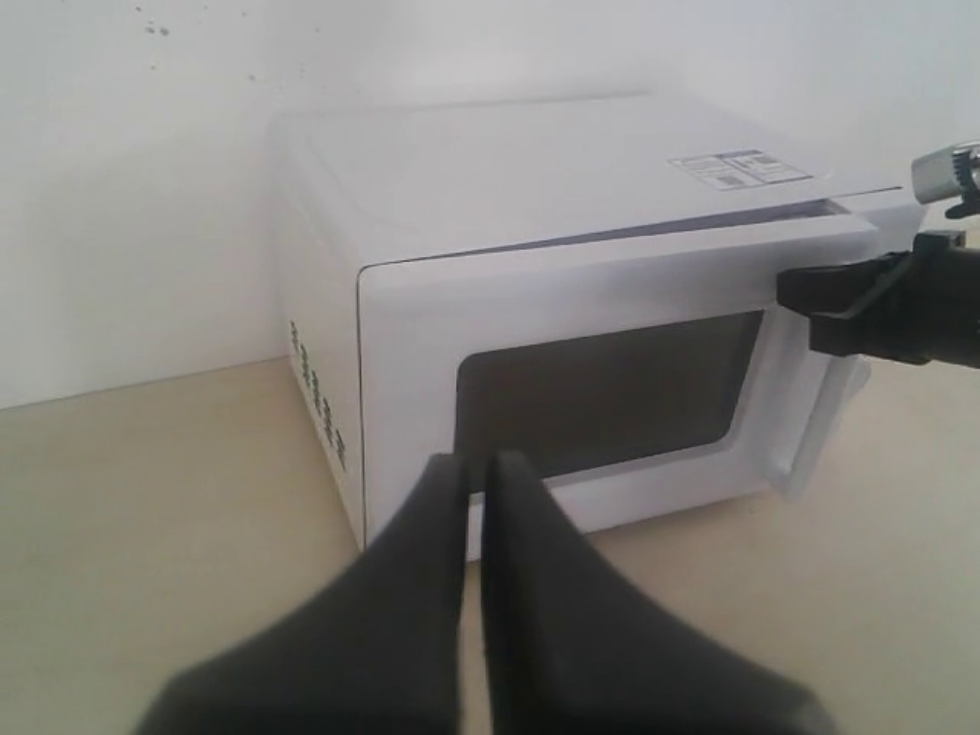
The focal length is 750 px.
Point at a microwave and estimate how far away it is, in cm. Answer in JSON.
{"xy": [539, 279], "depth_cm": 43.3}
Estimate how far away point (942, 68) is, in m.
0.916
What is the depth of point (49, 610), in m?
0.517
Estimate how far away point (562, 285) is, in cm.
44.3
